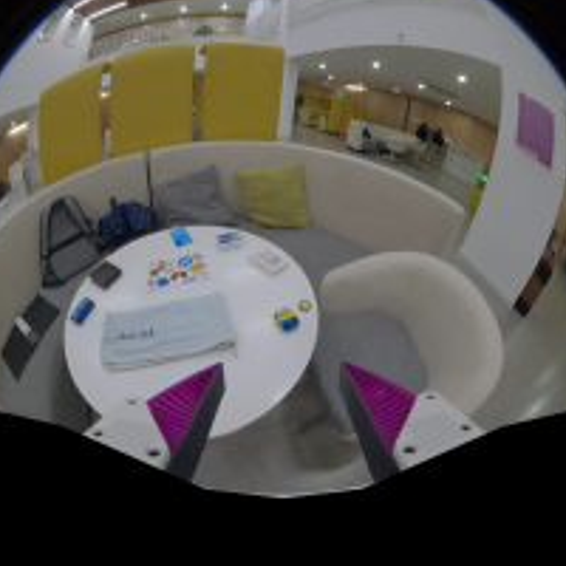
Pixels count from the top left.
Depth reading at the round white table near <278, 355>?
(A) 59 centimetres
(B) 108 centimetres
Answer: A
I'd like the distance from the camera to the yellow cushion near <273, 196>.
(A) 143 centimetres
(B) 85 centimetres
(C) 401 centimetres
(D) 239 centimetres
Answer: A
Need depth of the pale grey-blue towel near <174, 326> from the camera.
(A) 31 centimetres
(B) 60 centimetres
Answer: B
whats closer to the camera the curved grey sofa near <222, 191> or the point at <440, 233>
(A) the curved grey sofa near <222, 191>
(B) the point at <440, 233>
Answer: B
